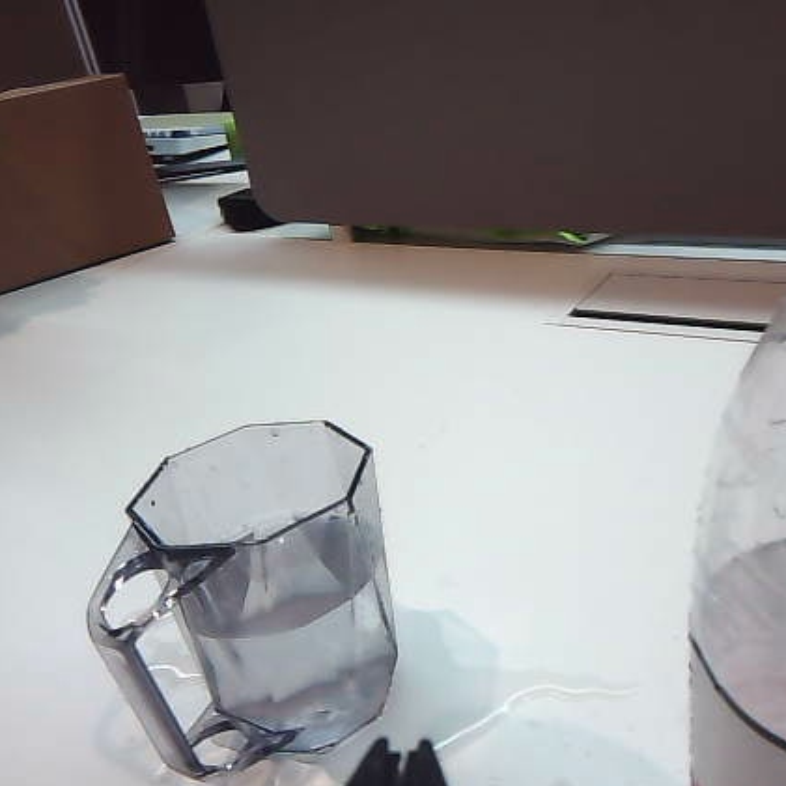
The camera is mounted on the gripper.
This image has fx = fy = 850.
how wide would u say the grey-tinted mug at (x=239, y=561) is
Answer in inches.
3.8
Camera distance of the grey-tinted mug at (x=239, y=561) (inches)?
10.1
